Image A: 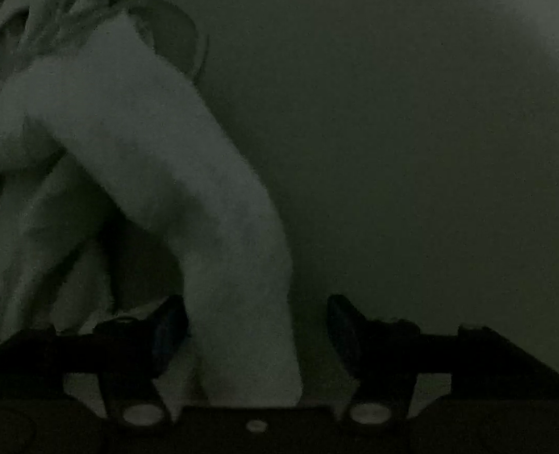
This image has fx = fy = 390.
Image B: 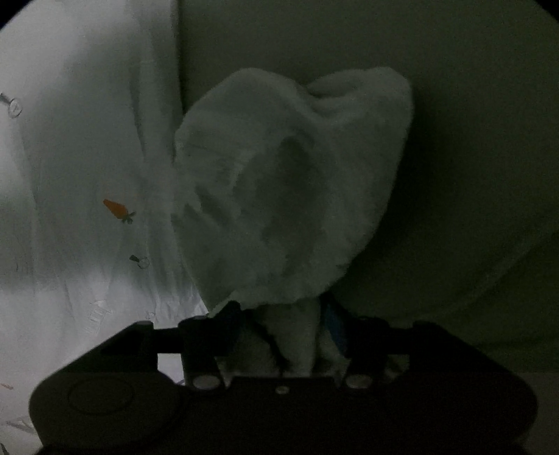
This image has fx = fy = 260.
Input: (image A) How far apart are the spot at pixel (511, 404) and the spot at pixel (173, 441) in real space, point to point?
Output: Around 5.8 cm, point to point.
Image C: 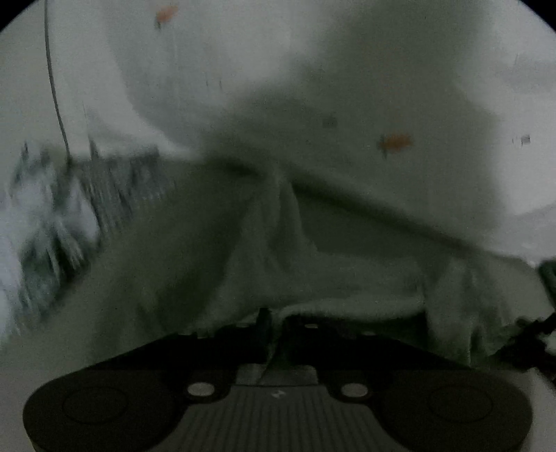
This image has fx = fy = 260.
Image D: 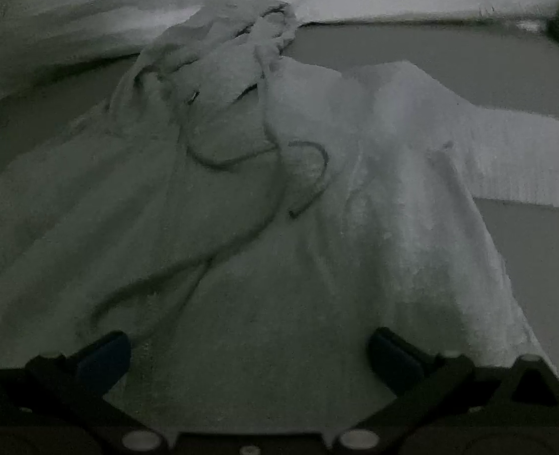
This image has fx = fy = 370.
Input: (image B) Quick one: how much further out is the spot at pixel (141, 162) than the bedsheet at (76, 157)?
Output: Approximately 7.0 cm.
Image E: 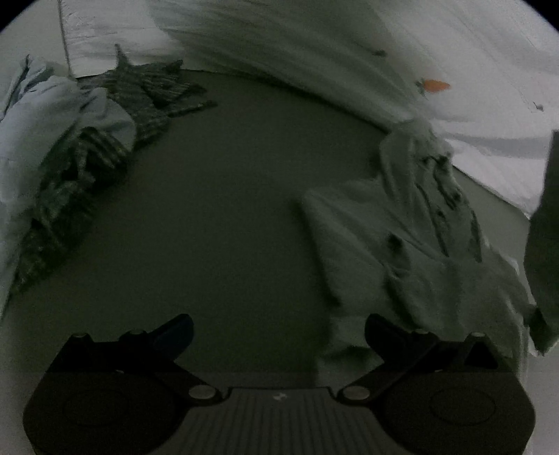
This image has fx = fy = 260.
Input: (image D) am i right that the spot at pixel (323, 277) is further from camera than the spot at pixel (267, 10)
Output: nope
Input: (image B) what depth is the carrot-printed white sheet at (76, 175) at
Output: It's about 24.9 cm away.
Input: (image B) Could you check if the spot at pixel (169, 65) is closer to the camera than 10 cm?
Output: nope
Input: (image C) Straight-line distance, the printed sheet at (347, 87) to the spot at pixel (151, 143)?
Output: Roughly 42.5 cm.
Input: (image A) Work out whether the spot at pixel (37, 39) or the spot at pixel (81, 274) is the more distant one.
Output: The spot at pixel (37, 39) is farther.
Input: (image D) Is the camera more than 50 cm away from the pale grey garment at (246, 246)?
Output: nope
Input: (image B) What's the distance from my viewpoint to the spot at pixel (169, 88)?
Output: Roughly 24.9 cm from the viewpoint.
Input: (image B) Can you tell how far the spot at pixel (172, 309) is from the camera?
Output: About 53.7 cm from the camera.
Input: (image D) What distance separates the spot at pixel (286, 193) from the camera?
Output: Depth: 23.0 cm.
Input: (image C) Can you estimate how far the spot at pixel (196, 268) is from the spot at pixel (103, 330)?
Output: The distance is about 13.2 cm.
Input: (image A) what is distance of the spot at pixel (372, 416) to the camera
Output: It's about 5.8 cm away.
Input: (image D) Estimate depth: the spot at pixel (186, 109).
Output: 31.4 cm or so.
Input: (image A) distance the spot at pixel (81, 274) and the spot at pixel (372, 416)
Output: Straight line: 22.5 cm.
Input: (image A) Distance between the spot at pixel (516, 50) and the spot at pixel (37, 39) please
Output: Best guess: 43.1 cm.
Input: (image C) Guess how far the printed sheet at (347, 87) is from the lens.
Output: 37.1 cm from the camera.
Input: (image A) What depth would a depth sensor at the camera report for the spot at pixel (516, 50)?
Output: The spot at pixel (516, 50) sits about 17.0 cm away.
